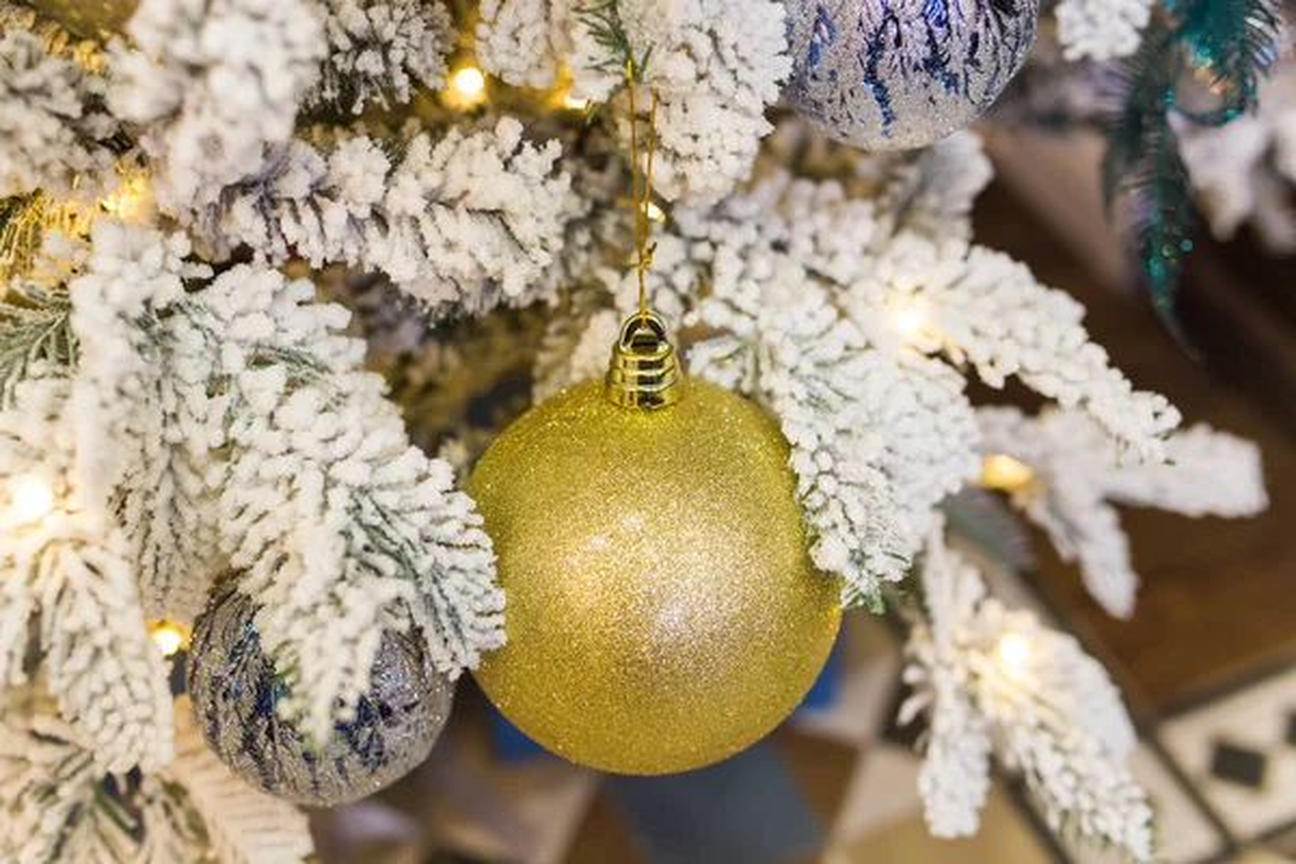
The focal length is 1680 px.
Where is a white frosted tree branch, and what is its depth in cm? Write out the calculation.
Location: (297, 467)
Edge pixels: (111, 221), (443, 670)
Span in pixels = √((443 - 111)² + (670 - 221)²) = 558 px
Actual span ≈ 11.4 cm
Depth = focal length · actual span / span in pixels = 1680 · 11.4 / 558 = 34.3 cm
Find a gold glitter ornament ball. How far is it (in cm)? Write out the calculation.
Location: (651, 579)
Edge pixels: (603, 385), (685, 770)
Span in pixels = √((685 - 603)² + (770 - 385)²) = 394 px
Actual span ≈ 8.5 cm
Depth = focal length · actual span / span in pixels = 1680 · 8.5 / 394 = 36.2 cm
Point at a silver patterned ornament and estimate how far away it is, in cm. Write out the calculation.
Location: (279, 741)
Edge pixels: (189, 677), (430, 746)
Span in pixels = √((430 - 189)² + (746 - 677)²) = 251 px
Actual span ≈ 5.7 cm
Depth = focal length · actual span / span in pixels = 1680 · 5.7 / 251 = 38.2 cm
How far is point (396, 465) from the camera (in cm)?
34.3
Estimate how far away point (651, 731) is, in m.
0.37
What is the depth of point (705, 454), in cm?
36.8
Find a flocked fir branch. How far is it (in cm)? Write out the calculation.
Location: (880, 348)
Edge pixels: (672, 223), (1161, 456)
Span in pixels = √((1161 - 672)² + (456 - 223)²) = 542 px
Actual span ≈ 12.9 cm
Depth = focal length · actual span / span in pixels = 1680 · 12.9 / 542 = 40.0 cm
